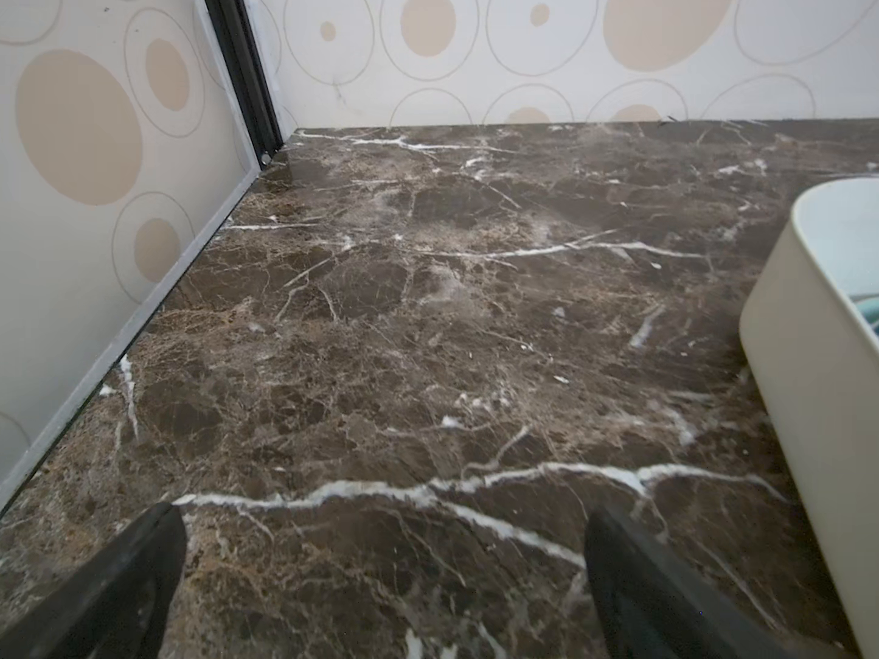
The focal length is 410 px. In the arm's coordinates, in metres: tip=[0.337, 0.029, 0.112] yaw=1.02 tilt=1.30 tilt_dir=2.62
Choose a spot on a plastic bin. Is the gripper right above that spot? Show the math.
Plastic bin: pixel (841, 391)
Going straight down, the gripper lands at: (409, 635)
Gap right in the image ≈ 0.171 m
Gap up in the image ≈ 0.054 m
Image right, in the arm's axes = (cos(yaw), sin(yaw)) = (cos(1.02), sin(1.02)) = (0.523, 0.852)
Image up, in the arm's axes = (-sin(yaw), cos(yaw)) = (-0.852, 0.523)
Move = gap right × image right + gap up × image up = 0.171 × (0.523, 0.852) + 0.054 × (-0.852, 0.523) = (0.043, 0.174) m
Goal = tip + move = (0.337, 0.029) + (0.043, 0.174) = (0.380, 0.203) m
Distance to move = √(0.043² + 0.174²) = 0.179 m
Lined up (within 0.02 m)? 0.179 ≥ 0.02, so no
